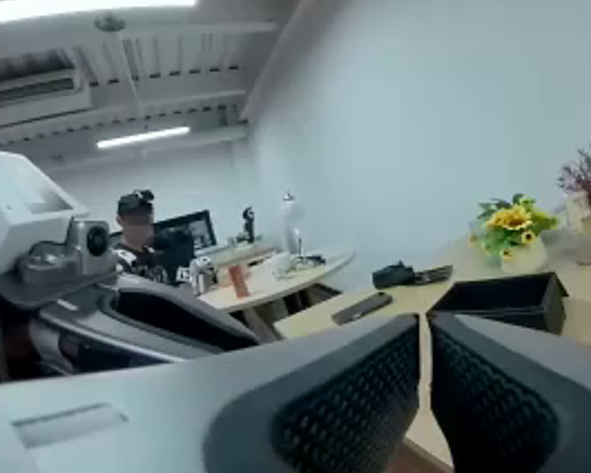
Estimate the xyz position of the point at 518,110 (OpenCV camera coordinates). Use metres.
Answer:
(0.861, -0.484, 1.053)

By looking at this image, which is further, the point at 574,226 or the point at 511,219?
the point at 511,219

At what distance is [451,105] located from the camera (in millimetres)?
1395

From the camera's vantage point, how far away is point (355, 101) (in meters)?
2.186

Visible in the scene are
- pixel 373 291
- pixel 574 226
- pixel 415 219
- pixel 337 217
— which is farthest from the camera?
pixel 337 217

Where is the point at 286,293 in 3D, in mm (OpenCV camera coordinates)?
(-42, 245, 1541)

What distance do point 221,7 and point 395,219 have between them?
2.450 m

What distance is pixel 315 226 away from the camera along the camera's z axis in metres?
3.695

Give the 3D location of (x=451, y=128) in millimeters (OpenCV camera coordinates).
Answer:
(739, -518, 1447)

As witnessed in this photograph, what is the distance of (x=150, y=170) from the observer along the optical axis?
5.487m

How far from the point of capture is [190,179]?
565.8 centimetres

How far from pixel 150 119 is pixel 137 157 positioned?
614mm

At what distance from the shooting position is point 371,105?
2034 millimetres

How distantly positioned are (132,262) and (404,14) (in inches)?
80.56

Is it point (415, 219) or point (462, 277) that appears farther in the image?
point (415, 219)

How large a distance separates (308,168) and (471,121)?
213.3cm

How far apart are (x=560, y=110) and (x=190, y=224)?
564.1cm

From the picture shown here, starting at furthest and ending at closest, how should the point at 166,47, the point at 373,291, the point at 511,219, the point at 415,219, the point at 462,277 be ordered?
1. the point at 166,47
2. the point at 415,219
3. the point at 373,291
4. the point at 462,277
5. the point at 511,219

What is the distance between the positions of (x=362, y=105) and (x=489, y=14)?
117.1 cm

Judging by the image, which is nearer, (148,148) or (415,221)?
(415,221)

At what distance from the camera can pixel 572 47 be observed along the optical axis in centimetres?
74.1

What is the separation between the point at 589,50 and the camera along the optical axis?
2.247 feet

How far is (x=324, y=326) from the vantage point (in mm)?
947
